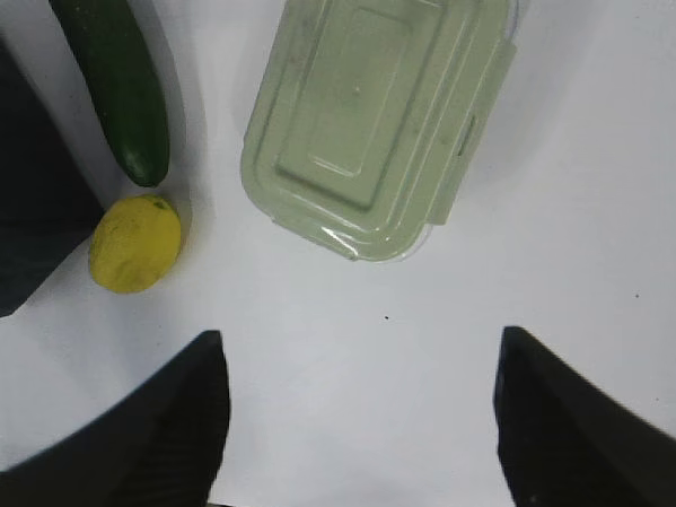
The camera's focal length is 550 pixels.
Q1. How far must you still advance to be level with the lemon (millimetres)? Just the number.
A1. 204

Q2. Does the lemon appear on the left or right relative to the tool tip?
A2. left

Q3. Would the gripper still be short of the cucumber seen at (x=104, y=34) after advancing 400 millimetres in the direction it points?
A3. No

Q4. Operator question: is the cucumber to the gripper's left in this view?
A4. Yes

Q5. In the wrist cam, what up/down offset separates the end effector's pointing axis from the cucumber (millimetres)?
A5. up by 53

